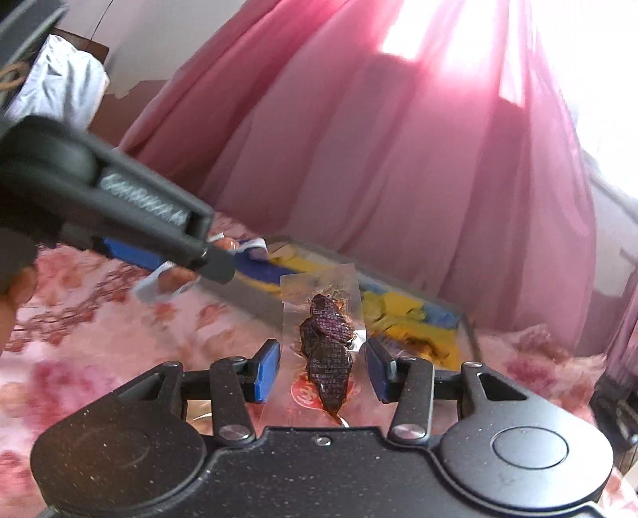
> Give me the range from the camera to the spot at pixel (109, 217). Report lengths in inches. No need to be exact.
Estimated at 3 inches.
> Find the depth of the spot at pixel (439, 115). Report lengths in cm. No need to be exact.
It's 52 centimetres away.
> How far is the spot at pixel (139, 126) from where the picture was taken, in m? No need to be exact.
Depth: 0.44 metres.
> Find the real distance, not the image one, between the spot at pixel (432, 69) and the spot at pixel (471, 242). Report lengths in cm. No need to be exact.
Approximately 39 centimetres.
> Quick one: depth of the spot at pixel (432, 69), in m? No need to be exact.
I'd say 0.50 metres.
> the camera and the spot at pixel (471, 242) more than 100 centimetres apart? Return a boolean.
False
